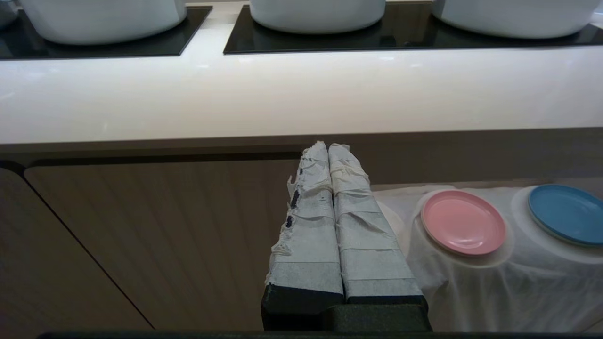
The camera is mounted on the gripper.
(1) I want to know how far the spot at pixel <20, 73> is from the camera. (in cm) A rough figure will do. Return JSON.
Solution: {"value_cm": 55}
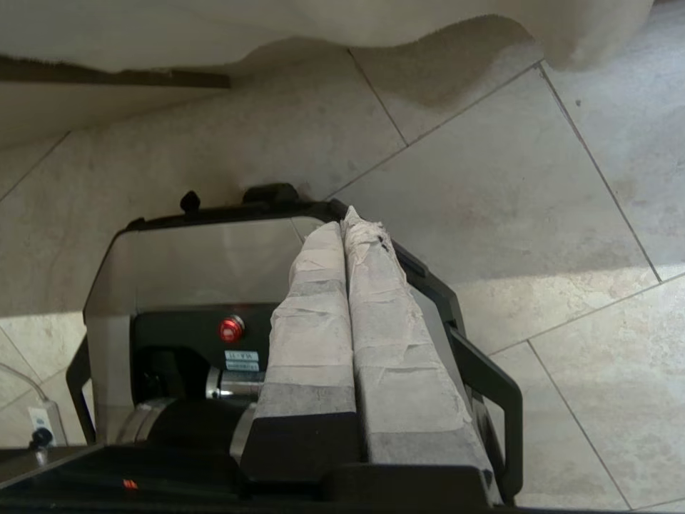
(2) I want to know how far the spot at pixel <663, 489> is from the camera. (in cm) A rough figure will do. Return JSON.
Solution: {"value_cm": 73}
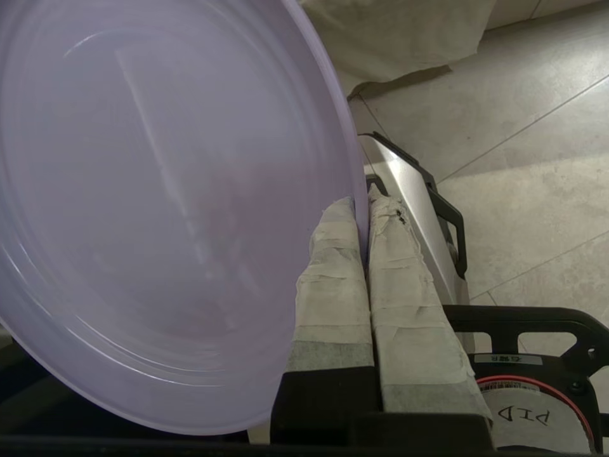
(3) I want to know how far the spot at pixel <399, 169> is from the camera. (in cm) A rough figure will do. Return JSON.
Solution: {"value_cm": 89}
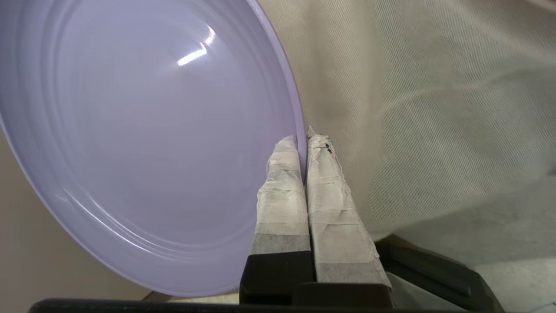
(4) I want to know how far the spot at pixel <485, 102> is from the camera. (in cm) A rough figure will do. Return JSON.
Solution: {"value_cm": 13}
